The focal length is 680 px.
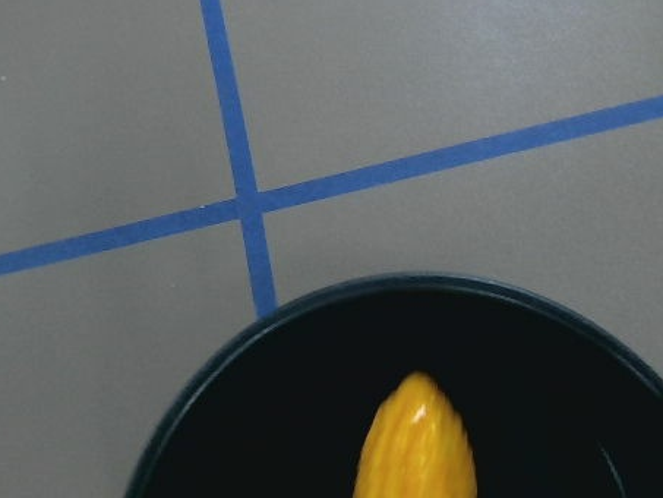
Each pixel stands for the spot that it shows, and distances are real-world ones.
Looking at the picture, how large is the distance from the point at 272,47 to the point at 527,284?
162 millimetres

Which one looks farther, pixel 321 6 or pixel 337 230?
pixel 321 6

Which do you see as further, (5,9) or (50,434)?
(5,9)

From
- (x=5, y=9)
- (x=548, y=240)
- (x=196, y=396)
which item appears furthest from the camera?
(x=5, y=9)

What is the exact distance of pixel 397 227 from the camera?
29.1 centimetres

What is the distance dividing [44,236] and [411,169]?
0.561ft

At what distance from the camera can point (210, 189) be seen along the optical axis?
30.9 centimetres

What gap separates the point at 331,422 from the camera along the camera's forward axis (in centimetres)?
25.8

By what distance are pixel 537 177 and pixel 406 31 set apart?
93 millimetres

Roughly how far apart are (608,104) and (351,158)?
115 millimetres

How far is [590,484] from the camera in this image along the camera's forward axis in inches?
9.56

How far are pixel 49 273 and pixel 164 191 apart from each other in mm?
63

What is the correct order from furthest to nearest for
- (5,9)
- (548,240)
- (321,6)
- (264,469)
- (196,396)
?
(5,9), (321,6), (548,240), (264,469), (196,396)

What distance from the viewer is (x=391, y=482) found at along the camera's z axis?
0.220 m

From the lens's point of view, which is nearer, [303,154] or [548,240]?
[548,240]

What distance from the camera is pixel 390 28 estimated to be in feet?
1.033

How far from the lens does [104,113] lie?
328mm

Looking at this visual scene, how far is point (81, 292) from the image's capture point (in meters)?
0.307

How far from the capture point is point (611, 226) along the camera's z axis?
0.277m

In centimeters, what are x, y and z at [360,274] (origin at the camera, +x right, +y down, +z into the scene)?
(1.3, 1.1, 28.8)

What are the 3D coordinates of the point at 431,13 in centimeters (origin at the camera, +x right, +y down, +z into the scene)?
(4.7, -11.0, 31.3)

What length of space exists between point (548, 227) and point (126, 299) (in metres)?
0.185

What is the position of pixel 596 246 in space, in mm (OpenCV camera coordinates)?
(110, -1, 276)
